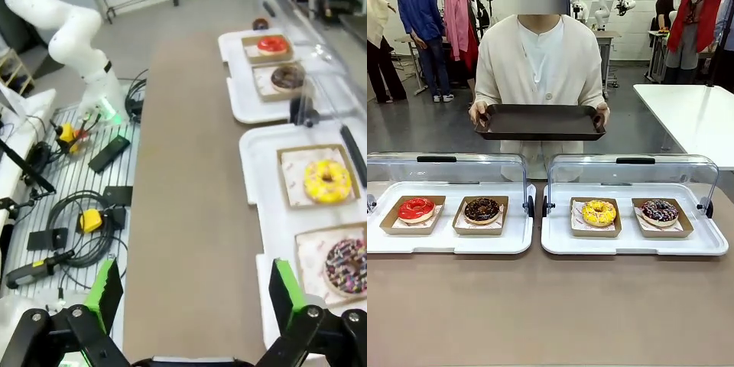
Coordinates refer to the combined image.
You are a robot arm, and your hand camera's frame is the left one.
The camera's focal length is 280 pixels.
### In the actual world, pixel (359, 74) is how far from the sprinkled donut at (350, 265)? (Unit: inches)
About 84.7 inches, straight-line.

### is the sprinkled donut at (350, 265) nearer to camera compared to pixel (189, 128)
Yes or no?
yes

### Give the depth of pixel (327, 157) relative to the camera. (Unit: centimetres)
49.7 centimetres, roughly.

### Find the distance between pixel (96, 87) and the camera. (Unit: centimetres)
89.1 centimetres.

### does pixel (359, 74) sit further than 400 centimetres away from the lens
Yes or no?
no

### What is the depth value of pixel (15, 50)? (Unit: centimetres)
About 366.3 centimetres.

